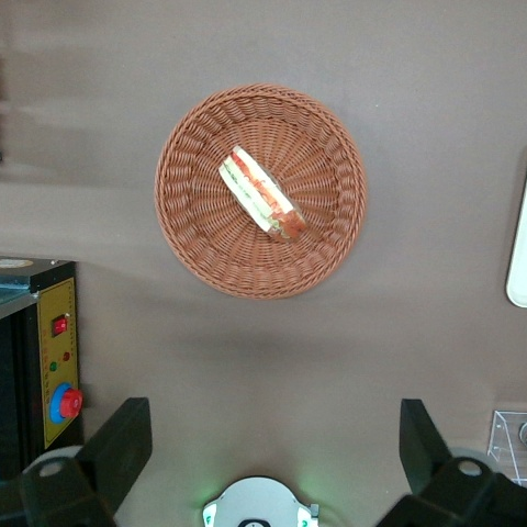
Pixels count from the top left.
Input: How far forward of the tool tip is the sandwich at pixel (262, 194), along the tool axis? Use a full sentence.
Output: The approach depth from the fingertips to the sandwich at pixel (262, 194) is about 0.396 metres.
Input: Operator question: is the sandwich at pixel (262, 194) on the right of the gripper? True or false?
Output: false
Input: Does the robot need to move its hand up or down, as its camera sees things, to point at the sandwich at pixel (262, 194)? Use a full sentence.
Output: In the wrist camera frame, the gripper points at the sandwich at pixel (262, 194) by going up.
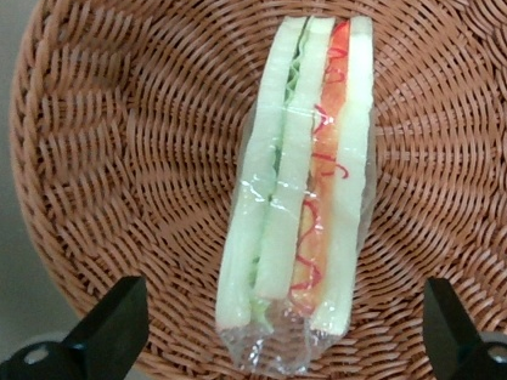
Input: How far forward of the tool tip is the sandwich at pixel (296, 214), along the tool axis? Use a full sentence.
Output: The approach depth from the fingertips to the sandwich at pixel (296, 214) is about 0.016 metres.
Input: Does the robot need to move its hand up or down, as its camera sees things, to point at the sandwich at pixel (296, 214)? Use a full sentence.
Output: In the wrist camera frame, the gripper points at the sandwich at pixel (296, 214) by going up.
